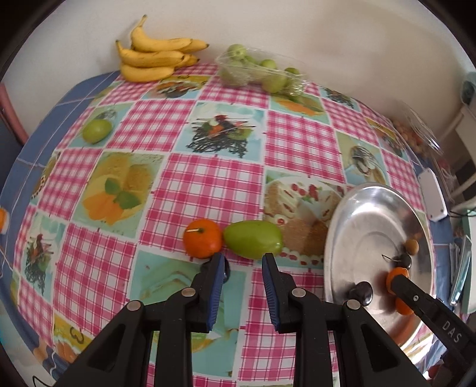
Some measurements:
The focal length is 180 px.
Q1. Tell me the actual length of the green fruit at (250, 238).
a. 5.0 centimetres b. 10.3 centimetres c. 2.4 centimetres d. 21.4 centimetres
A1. a

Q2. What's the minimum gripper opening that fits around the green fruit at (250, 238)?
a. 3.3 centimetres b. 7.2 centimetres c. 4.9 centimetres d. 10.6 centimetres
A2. a

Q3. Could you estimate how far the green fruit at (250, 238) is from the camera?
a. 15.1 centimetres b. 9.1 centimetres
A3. a

